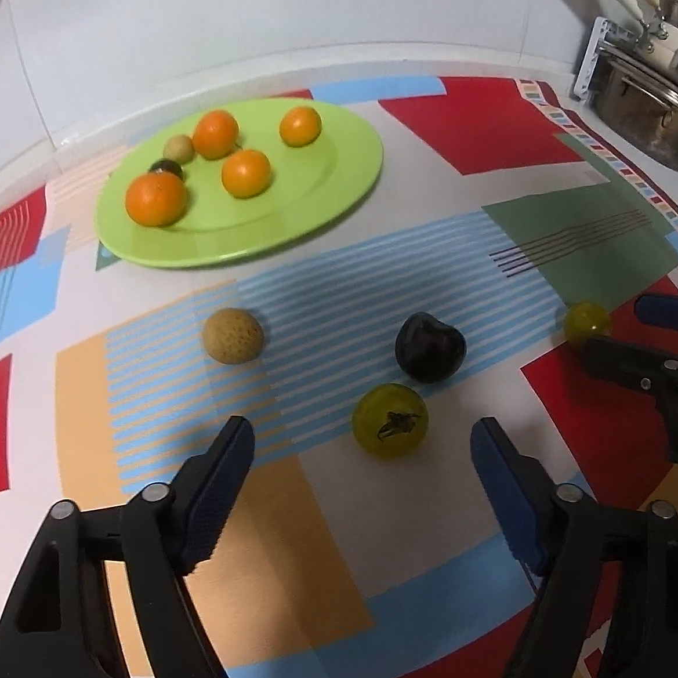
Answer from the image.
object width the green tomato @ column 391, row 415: 0.028 m
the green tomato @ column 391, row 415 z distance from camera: 0.123 m
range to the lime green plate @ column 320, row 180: 0.223 m
